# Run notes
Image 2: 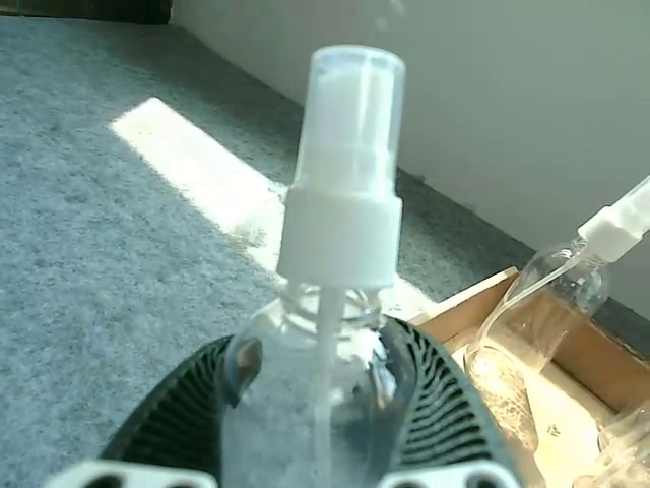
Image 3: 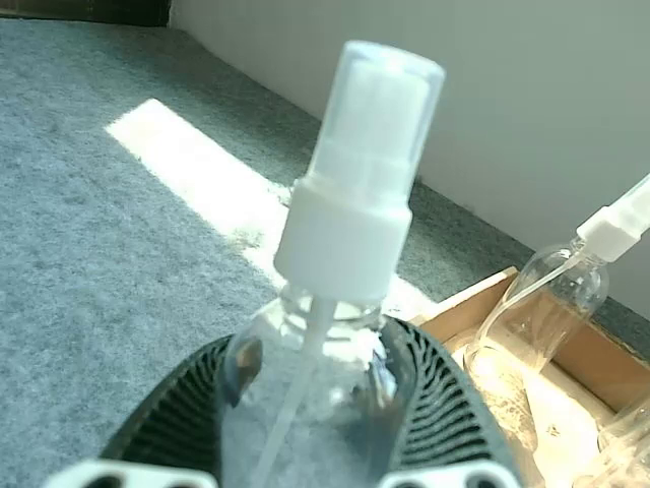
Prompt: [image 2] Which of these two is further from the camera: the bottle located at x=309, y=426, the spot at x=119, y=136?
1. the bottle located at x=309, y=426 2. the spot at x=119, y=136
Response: 2

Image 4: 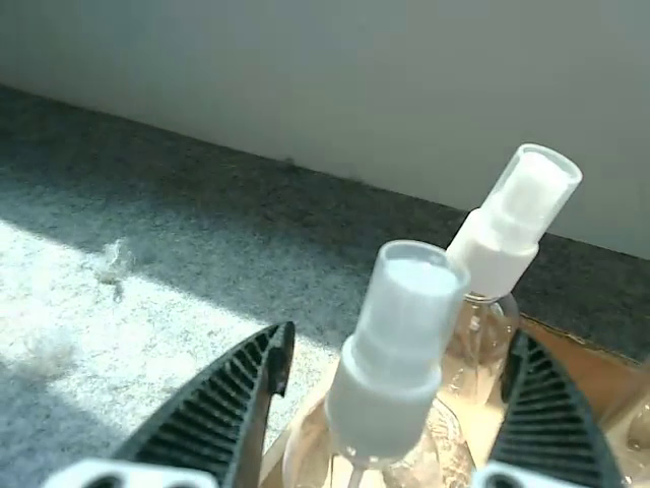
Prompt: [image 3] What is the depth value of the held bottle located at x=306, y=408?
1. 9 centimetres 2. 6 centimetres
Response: 1

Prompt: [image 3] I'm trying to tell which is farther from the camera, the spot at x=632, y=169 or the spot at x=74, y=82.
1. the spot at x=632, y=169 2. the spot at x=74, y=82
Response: 2

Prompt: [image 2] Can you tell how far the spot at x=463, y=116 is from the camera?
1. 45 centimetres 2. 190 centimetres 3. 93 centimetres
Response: 1

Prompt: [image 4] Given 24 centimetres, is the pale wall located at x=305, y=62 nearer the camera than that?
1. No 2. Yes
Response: 1

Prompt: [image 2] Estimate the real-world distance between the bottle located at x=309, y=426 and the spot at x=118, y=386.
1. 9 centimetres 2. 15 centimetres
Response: 2

